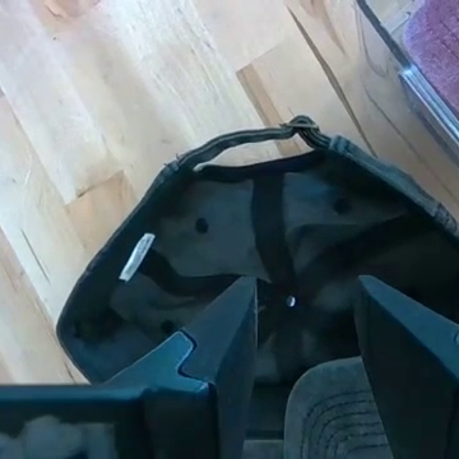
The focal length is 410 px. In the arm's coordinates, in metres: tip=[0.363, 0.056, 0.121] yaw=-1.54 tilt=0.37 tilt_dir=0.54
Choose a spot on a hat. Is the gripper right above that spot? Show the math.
Hat: at (315, 218)
Where the gripper would land: (335, 255)
Error right in the picture: about -0.011 m
Error up in the picture: about 0.020 m
Picture right, in the arm's axes = (cos(yaw), sin(yaw)) = (cos(-1.54), sin(-1.54)) = (0.031, -1.000)
Picture up, in the arm's axes = (-sin(yaw), cos(yaw)) = (1.000, 0.031)
Move = error right * picture right + error up * picture up = -0.011 * (0.031, -1.000) + 0.020 * (1.000, 0.031) = (0.020, 0.012) m
Target = tip + move = (0.363, 0.056) + (0.020, 0.012) = (0.383, 0.068) m
Length of the move = sqrt(0.020^2 + 0.012^2) = 0.023 m
Lined up (within 0.02 m)? 0.023 >= 0.02, so no
